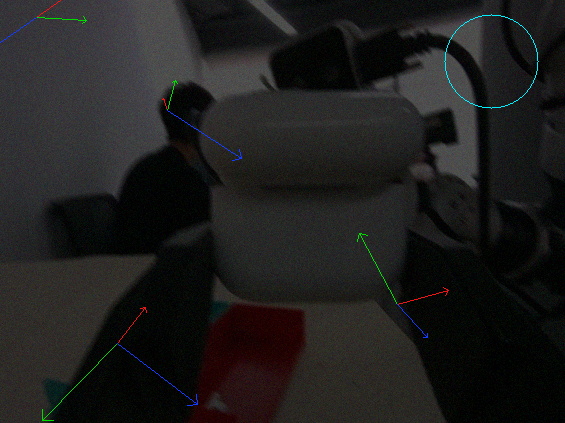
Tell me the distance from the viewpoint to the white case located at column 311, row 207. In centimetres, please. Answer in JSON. {"estimate_cm": 8.5}
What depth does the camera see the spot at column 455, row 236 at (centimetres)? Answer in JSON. {"estimate_cm": 25.6}
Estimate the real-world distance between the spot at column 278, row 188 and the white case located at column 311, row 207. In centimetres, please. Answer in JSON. {"estimate_cm": 0.9}
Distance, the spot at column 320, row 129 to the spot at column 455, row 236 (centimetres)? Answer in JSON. {"estimate_cm": 22.0}
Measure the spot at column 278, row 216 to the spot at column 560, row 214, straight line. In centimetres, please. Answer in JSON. {"estimate_cm": 30.7}
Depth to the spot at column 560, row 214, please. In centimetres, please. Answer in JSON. {"estimate_cm": 28.6}
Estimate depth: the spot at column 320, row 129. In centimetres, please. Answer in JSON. {"estimate_cm": 7.4}
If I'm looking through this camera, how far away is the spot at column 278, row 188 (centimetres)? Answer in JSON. {"estimate_cm": 8.6}
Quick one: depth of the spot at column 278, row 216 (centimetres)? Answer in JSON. {"estimate_cm": 8.5}
